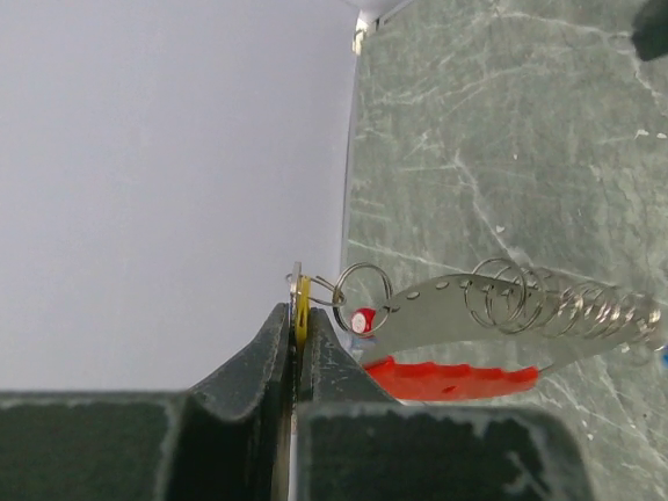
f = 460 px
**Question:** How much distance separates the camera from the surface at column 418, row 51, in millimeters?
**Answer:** 623 mm

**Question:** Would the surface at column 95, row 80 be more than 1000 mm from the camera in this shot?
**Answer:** Nope

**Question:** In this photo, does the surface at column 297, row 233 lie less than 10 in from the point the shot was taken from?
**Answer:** Nope

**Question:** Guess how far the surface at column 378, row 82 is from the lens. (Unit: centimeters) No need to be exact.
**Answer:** 68 cm

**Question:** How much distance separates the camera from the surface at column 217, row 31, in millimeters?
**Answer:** 602 mm

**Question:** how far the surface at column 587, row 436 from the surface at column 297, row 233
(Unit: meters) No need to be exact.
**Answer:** 0.43 m

